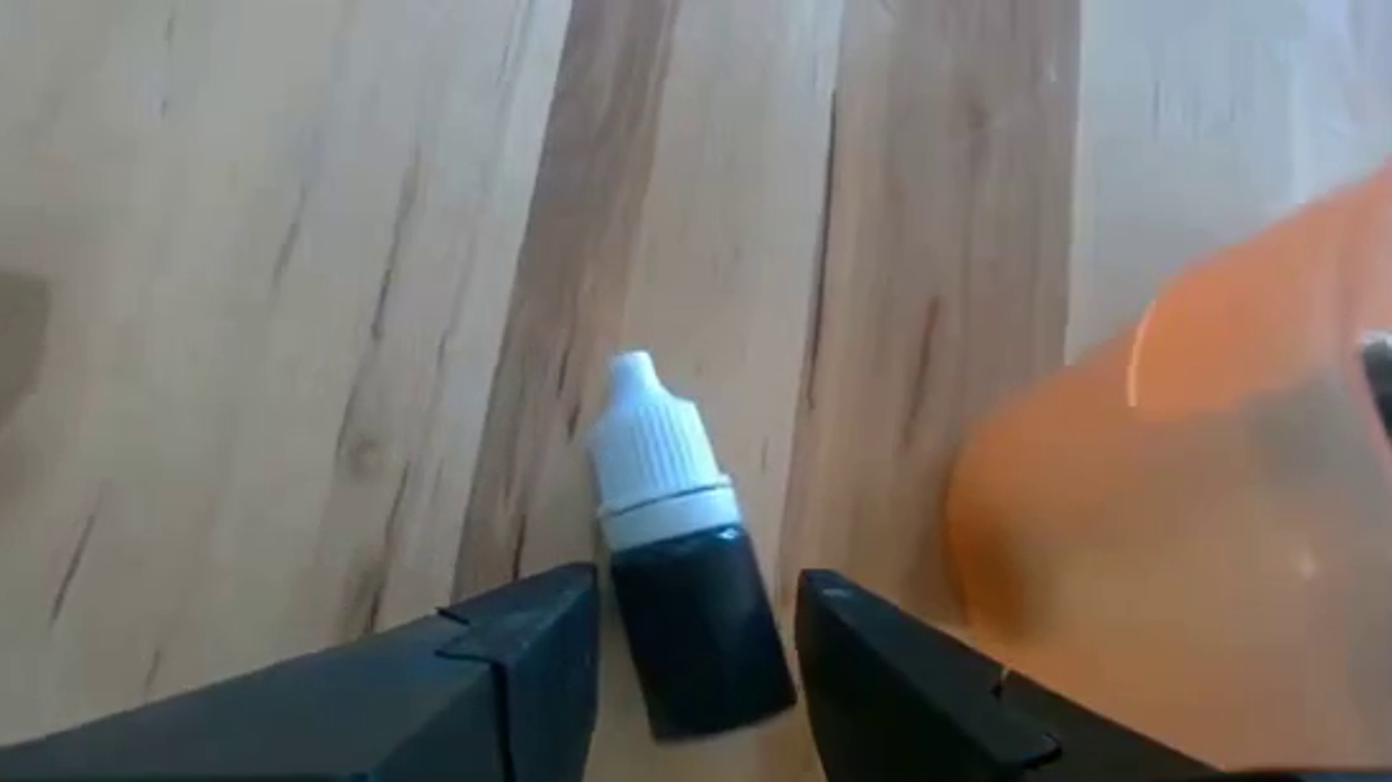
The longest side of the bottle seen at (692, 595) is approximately 49 millimetres.
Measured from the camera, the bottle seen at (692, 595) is 97 millimetres away.
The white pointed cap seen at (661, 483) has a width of 14 millimetres.
